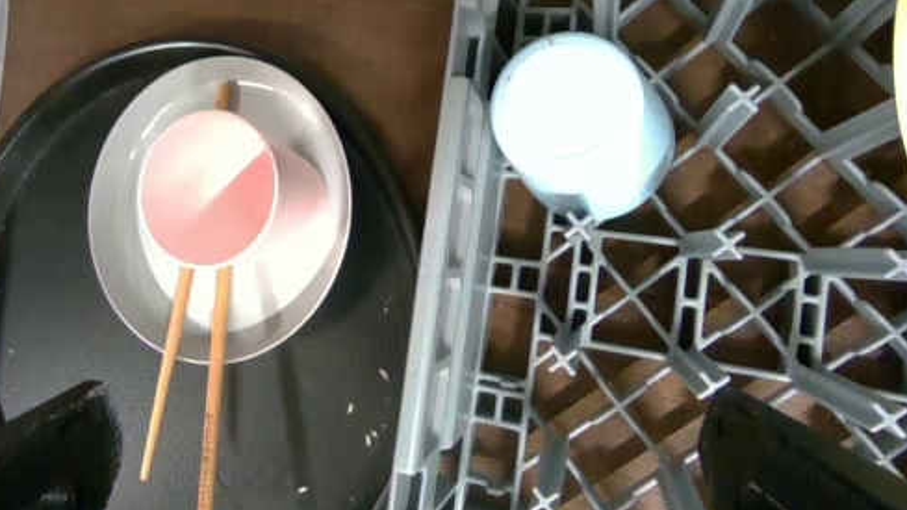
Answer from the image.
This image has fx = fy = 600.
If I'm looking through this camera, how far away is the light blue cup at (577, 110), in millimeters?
Roughly 221 mm.
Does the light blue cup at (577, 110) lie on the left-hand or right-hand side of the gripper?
Right.
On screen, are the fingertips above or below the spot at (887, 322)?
Below.
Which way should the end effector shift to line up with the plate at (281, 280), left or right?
Left.
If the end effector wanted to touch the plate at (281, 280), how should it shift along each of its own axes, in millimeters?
Left 74 mm, down 128 mm and forward 238 mm.
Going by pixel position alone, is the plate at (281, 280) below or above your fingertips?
Above.
